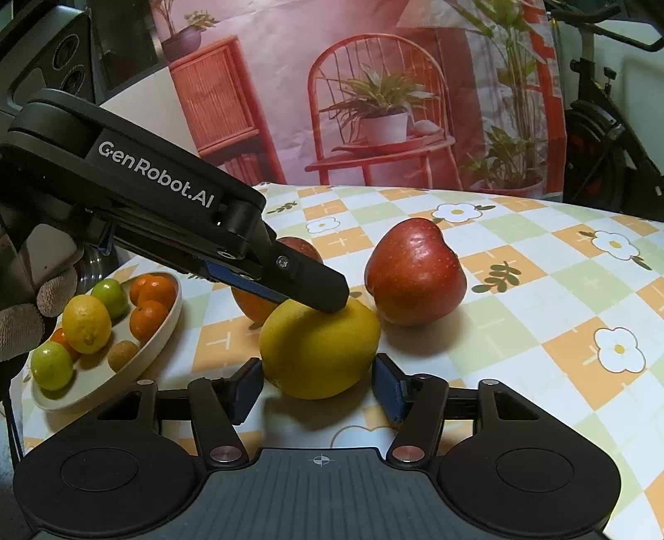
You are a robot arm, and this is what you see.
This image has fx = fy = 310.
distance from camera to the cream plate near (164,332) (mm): 218
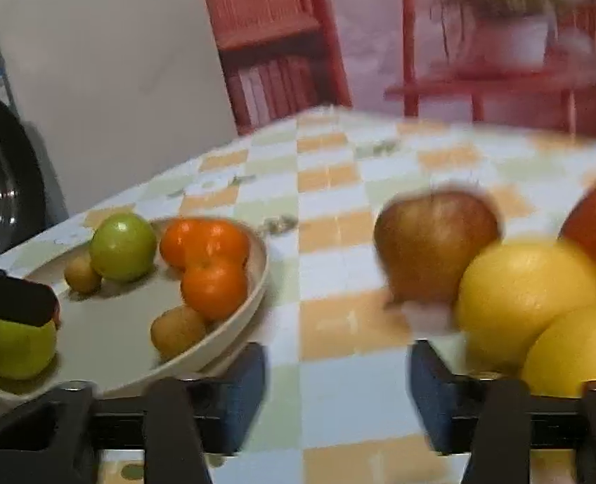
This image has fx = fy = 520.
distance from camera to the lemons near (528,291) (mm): 190
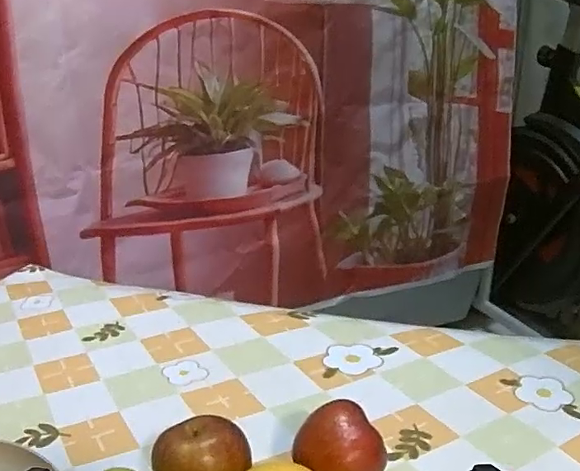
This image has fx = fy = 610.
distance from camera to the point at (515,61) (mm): 1315
